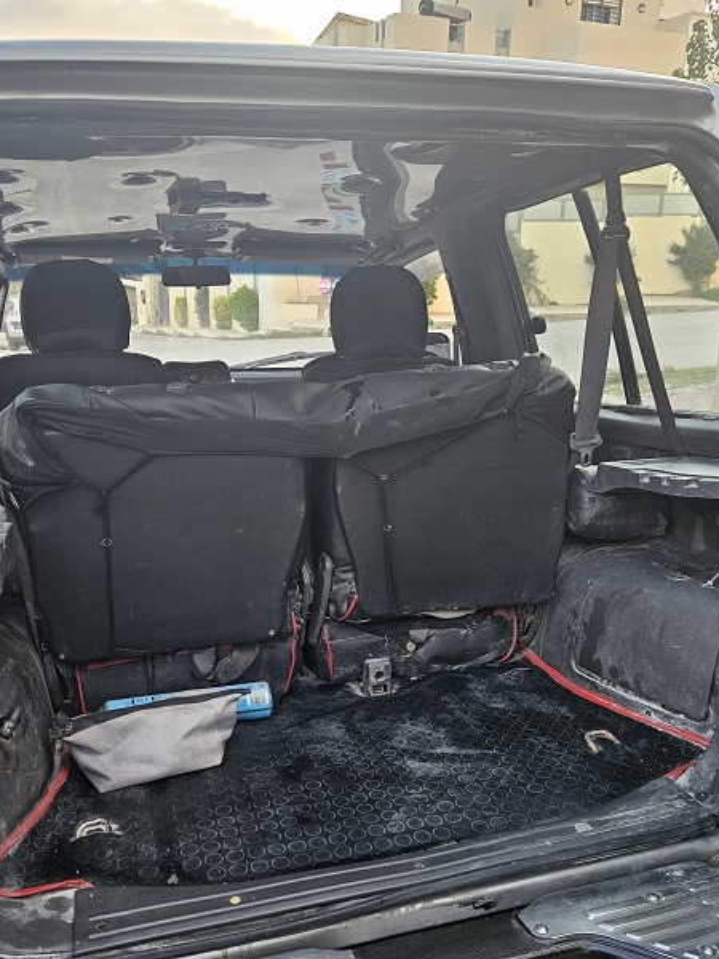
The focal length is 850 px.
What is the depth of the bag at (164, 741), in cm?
150.8
